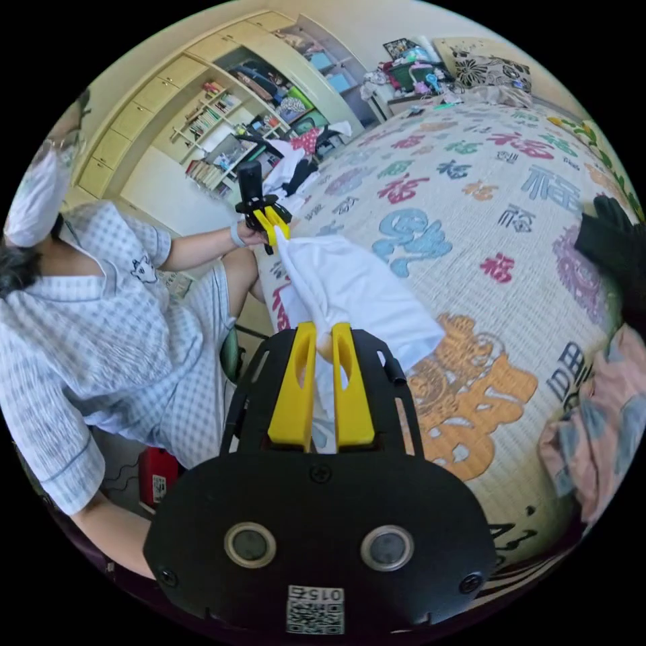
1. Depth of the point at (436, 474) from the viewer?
0.042 m
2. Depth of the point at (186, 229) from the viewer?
2.301 m
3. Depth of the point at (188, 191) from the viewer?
1.892 m
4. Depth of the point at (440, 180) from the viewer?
0.292 m
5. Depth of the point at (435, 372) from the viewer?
0.200 m
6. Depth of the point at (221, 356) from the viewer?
0.526 m
